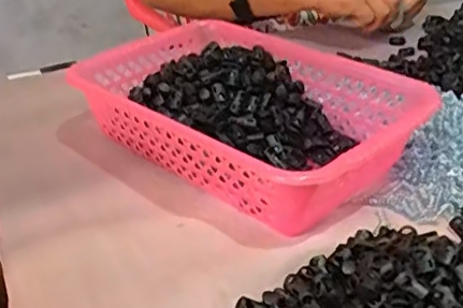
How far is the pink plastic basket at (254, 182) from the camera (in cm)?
56.8
